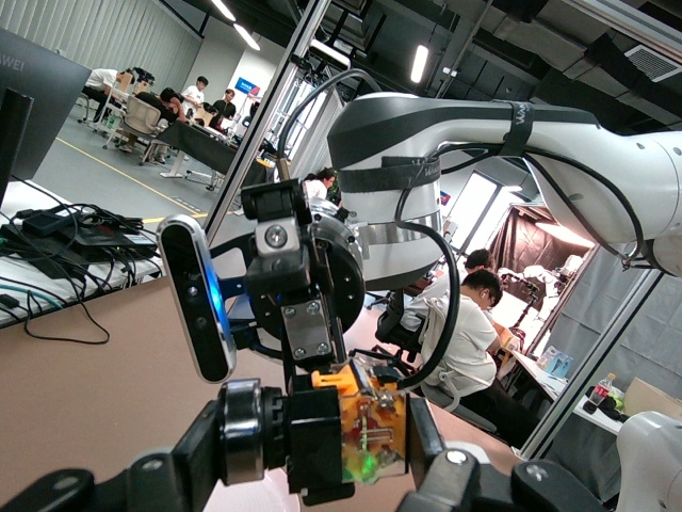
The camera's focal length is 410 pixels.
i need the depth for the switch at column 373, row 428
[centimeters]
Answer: 14.2
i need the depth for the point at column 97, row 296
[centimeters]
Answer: 91.9
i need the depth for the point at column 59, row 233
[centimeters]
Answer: 95.3
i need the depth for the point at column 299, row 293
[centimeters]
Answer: 21.7
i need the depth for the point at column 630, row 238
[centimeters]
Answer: 41.2
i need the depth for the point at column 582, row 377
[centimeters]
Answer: 124.6
